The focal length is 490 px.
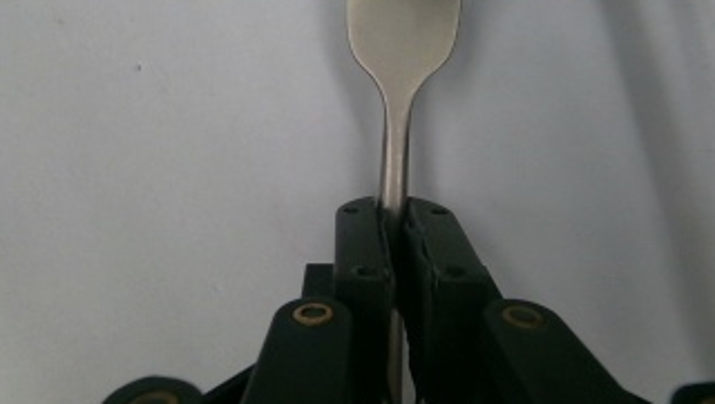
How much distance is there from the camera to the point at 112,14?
0.363 feet

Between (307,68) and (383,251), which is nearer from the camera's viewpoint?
(383,251)

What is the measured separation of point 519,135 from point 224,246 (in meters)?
0.07

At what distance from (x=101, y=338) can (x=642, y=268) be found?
13.1 centimetres

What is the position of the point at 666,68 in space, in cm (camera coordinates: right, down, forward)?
(7.1, -3.1, 11.4)

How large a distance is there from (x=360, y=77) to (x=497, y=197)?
0.04 m

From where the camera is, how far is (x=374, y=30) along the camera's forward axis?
90mm

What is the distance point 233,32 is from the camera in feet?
0.37

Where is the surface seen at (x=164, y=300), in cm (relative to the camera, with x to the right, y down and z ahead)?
(-4.7, 2.4, 11.5)

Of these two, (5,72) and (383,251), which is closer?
(383,251)

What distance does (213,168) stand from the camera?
11.3 cm

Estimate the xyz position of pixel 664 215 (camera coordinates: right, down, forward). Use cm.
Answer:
(7.2, 0.3, 11.6)

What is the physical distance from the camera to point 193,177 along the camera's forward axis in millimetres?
114

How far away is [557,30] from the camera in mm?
113

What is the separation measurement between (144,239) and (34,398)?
4.9 centimetres

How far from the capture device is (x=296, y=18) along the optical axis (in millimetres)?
111

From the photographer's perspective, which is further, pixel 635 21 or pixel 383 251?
pixel 635 21

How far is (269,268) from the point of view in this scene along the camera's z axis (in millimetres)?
115

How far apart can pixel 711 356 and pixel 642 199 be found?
0.04m

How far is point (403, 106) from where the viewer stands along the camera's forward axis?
9.1 centimetres

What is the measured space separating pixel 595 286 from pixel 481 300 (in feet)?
0.20
